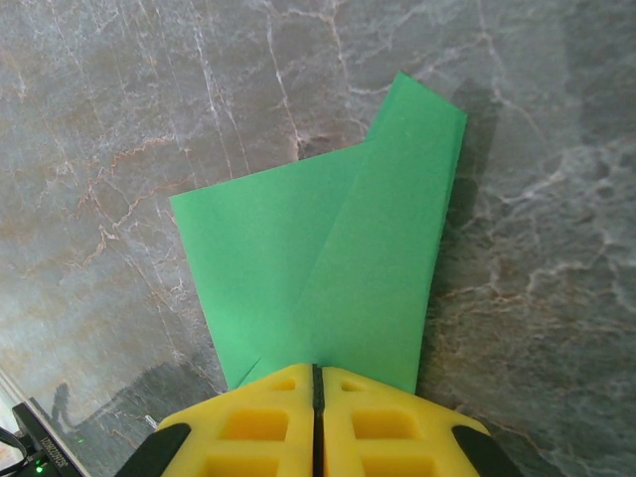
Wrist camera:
Operator: Find the depth of the green paper at column 328, row 258.
Robot: 7.7cm
Operator: Tell me how far into the scene the spot at column 79, row 181 sits, measured from the camera.
Robot: 14.5cm
Operator: Estimate the camera's range to the spot at column 167, row 405.
Robot: 16.0cm
Operator: Say whether the spot at column 315, row 86 is located less than 5cm from the camera that shot this. Return a boolean.
Robot: False
Operator: Find the distance between the spot at column 302, row 412 and the camera.
Robot: 6.6cm
Operator: Where along the depth axis is the spot at column 321, row 131, counting from the camera?
Robot: 7.2cm
